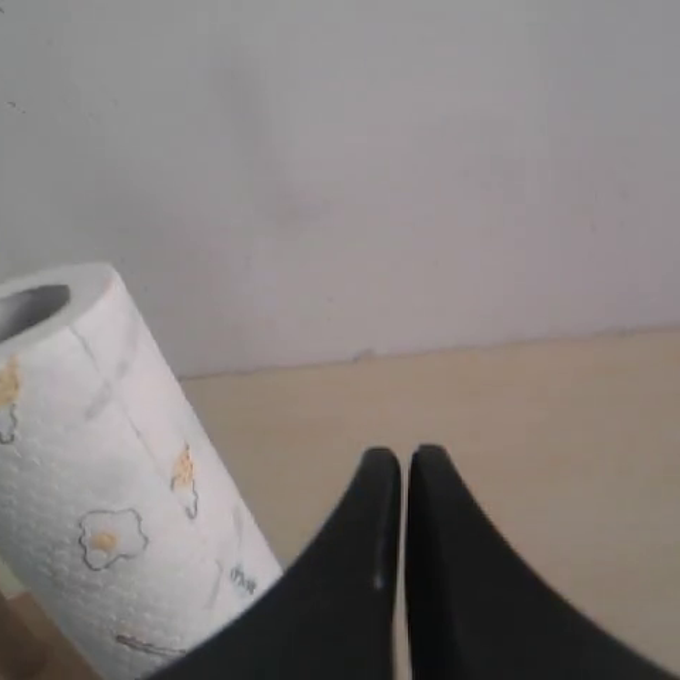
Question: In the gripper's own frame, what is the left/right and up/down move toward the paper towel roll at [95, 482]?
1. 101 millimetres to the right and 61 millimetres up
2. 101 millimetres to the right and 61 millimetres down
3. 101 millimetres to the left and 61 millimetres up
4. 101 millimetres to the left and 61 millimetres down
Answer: 4. 101 millimetres to the left and 61 millimetres down

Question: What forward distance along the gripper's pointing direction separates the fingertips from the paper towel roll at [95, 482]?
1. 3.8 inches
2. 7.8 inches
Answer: 1. 3.8 inches

